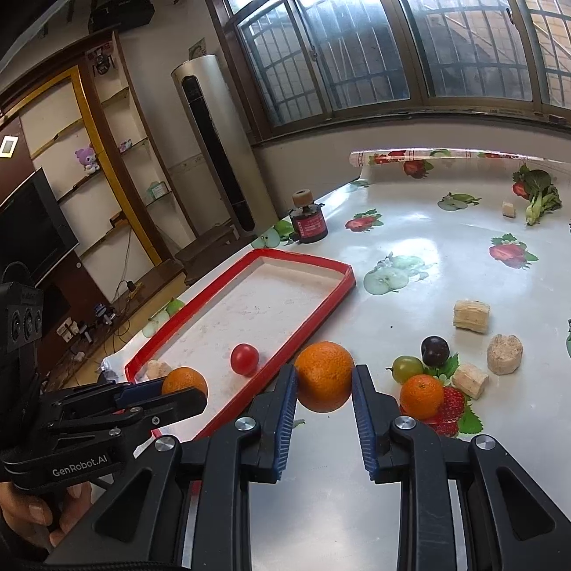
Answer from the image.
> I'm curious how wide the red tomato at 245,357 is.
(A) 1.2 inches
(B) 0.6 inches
A
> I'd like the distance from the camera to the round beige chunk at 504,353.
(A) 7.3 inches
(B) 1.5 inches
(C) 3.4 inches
A
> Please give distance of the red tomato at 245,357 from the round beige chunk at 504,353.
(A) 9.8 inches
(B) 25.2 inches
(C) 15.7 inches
A
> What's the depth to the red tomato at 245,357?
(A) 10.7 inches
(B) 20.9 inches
A
